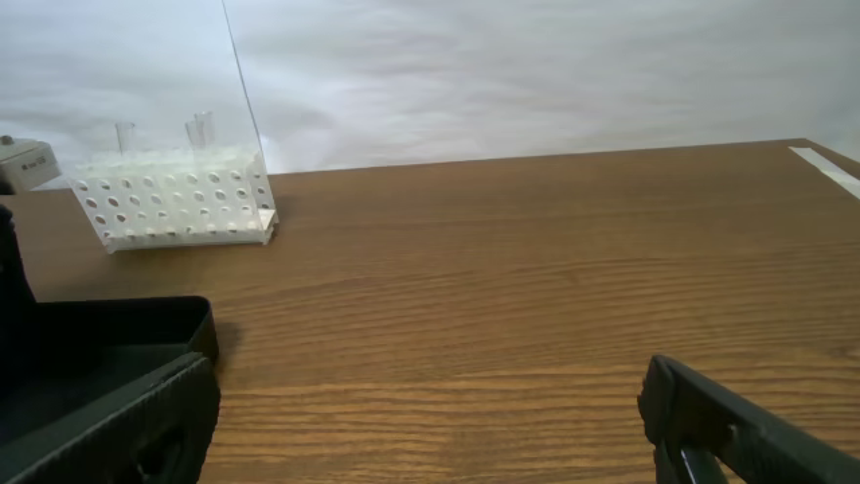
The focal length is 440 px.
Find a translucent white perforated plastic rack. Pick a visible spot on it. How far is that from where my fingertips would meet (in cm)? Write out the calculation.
Where the fingertips would meet: at (429, 381), depth ≈ 9.9 cm
Translucent white perforated plastic rack: at (175, 196), depth ≈ 44.5 cm
Forward = object depth - fingertip depth = 44.5 - 9.9 = 34.6 cm
Right of the fingertips ≈ -25.7 cm
Down from the fingertips ≈ -8.1 cm
Total distance = √(forward² + right² + down²) = √(34.6² + (-25.7)² + (-8.1)²) = 43.9 cm
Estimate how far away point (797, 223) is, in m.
0.451
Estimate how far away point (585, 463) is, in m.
0.255
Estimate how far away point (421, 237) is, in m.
0.471
